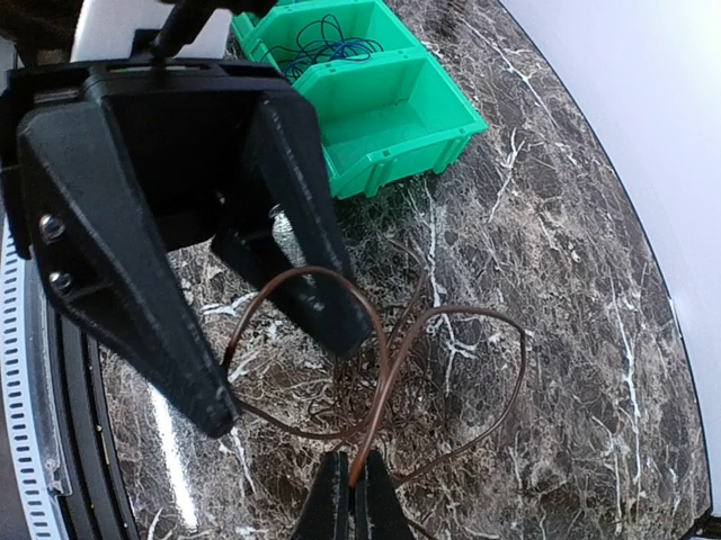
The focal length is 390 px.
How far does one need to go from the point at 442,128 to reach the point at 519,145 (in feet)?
0.431

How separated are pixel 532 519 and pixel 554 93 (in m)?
0.604

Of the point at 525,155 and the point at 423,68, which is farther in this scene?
the point at 525,155

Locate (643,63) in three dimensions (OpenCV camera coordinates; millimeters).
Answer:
(439, -310, 402)

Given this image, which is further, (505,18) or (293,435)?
(505,18)

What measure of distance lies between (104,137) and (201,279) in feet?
0.941

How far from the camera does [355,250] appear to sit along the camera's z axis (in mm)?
376

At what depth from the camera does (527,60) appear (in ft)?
1.793

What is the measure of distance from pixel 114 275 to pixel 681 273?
0.655 meters

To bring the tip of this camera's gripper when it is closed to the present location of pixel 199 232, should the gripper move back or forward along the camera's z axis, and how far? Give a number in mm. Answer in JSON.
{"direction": "forward", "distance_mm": 43}

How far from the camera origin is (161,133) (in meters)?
0.098

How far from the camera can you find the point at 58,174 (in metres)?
0.062

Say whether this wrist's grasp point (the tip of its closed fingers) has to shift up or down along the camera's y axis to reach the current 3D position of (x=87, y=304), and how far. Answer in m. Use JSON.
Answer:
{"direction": "up", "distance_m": 0.042}

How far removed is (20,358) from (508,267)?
0.521 meters

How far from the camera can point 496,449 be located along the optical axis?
330mm

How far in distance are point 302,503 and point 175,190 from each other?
0.934 ft

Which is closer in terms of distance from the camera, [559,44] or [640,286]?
[640,286]

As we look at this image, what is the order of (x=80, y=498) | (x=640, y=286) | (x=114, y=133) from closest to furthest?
(x=114, y=133) → (x=80, y=498) → (x=640, y=286)

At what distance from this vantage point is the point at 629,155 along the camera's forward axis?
48.4 cm

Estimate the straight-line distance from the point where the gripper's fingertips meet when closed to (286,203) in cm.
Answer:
7.4

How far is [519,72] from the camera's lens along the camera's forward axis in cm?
52.7

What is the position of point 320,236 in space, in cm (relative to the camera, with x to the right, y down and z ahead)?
(-0.8, -0.9, 9.9)

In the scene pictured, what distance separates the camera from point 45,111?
63 millimetres

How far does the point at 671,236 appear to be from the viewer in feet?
1.442

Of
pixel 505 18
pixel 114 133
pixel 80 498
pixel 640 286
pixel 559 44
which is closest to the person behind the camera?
pixel 114 133

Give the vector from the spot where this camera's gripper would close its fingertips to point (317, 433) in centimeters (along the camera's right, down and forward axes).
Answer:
(-2.9, 8.9, 22.0)

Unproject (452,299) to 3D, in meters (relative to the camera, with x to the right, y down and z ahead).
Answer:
(0.102, 0.029, 0.375)
